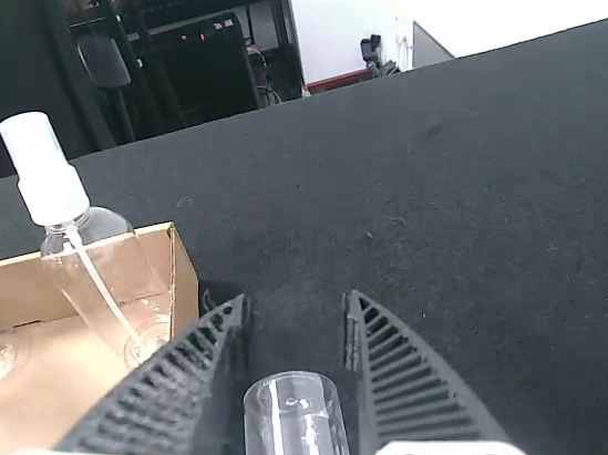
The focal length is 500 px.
The spot at [577, 362] is at a depth of 8.8 inches.
The actual distance between the spot at [214, 242] and the spot at [304, 183] is close to 2.9 inches.
The 3D distance between the spot at [71, 133] and the spot at [272, 370] comes to 24.3 inches.
From the viewpoint of this photo, the spot at [71, 133] is 28.8 inches away.
In the comparison between the spot at [147, 433] and the spot at [272, 370], the closer to the camera is the spot at [147, 433].
From the viewpoint of this photo, the spot at [214, 242] is 12.5 inches away.
